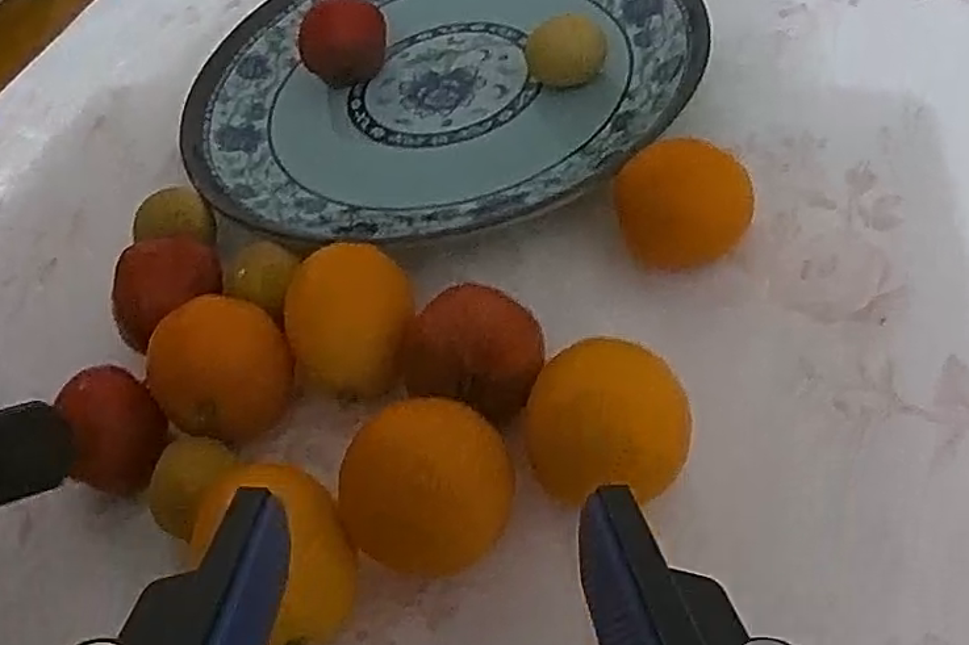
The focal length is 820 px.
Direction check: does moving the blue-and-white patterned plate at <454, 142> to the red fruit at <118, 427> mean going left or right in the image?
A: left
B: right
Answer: A
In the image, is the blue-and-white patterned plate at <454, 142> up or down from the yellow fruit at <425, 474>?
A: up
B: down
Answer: A
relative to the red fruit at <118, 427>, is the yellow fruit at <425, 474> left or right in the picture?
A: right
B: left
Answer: A
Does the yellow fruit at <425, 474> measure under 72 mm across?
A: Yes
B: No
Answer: A
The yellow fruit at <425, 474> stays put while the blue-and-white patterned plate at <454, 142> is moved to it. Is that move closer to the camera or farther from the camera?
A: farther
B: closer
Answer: B
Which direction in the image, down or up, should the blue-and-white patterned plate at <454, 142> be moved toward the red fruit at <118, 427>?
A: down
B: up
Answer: A
